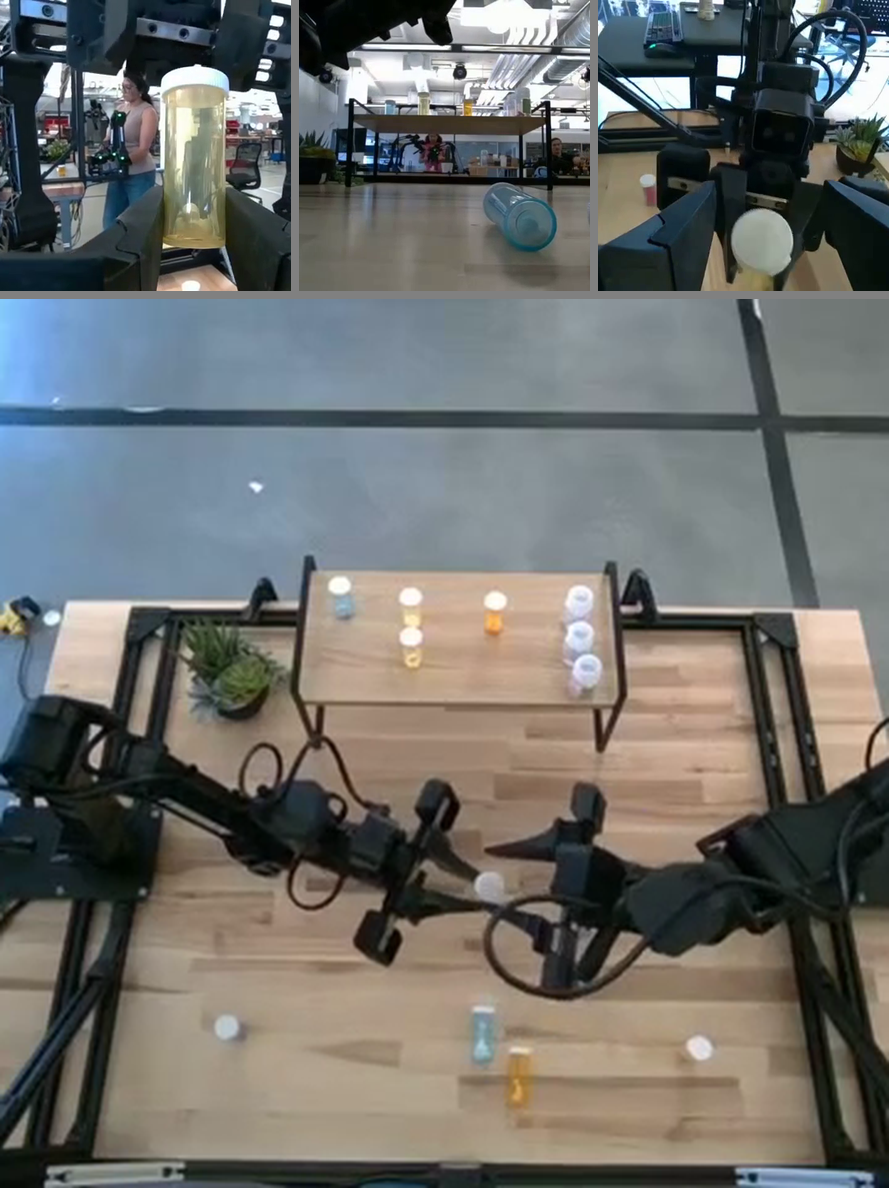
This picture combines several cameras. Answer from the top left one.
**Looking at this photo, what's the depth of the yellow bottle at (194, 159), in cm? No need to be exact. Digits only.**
10

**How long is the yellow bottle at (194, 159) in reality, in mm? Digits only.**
65

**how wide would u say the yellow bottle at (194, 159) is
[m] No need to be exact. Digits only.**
0.02

